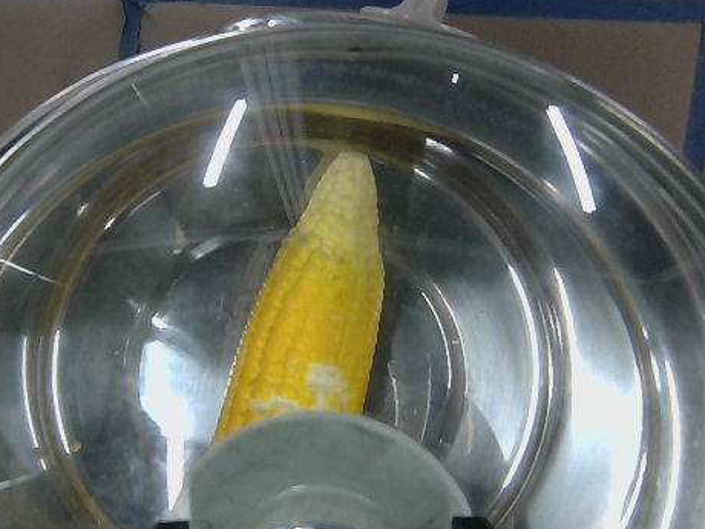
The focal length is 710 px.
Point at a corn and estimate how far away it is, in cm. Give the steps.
Pixel: (310, 336)
Endpoints: (261, 289), (377, 321)
Size in the image = sqrt((377 - 261)**2 + (321 - 289)**2) = 120 px
True size ~ 4.0 cm
Distance from the camera = focal length * true size / size in the image = 710 * 4.0 / 120 = 23.7 cm
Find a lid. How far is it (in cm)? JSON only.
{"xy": [564, 350], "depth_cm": 25.6}
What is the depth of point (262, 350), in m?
0.234
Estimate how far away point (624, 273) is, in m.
0.194
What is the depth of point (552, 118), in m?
0.177
